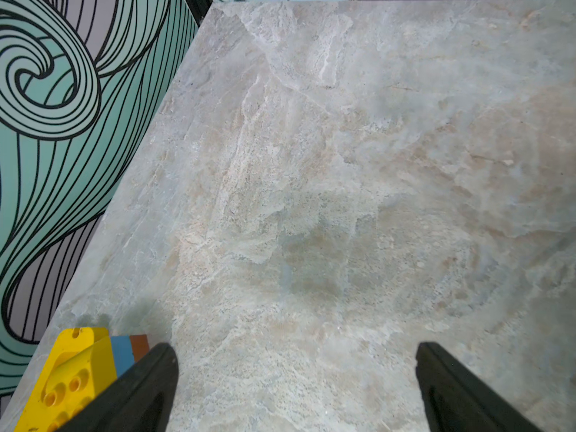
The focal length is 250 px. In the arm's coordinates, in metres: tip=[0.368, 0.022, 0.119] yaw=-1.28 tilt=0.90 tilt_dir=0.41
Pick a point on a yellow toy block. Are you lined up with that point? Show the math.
Yellow toy block: at (68, 376)
Where the gripper would land if lowered straight down: (319, 343)
Offset right in the image ≈ -0.153 m
Offset up in the image ≈ -0.016 m
Image right, in the arm's axes = (cos(yaw), sin(yaw)) = (cos(-1.28), sin(-1.28)) = (0.287, -0.958)
Image up, in the arm's axes = (-sin(yaw), cos(yaw)) = (0.958, 0.287)
Move = offset right × image right + offset up × image up = -0.153 × (0.287, -0.958) + (-0.016) × (0.958, 0.287) = (-0.059, 0.142) m
Target = tip + move = (0.368, 0.022) + (-0.059, 0.142) = (0.309, 0.164) m
Distance to move = √((-0.059)² + 0.142²) = 0.154 m
Lined up (within 0.02 m)? 0.154 ≥ 0.02, so no
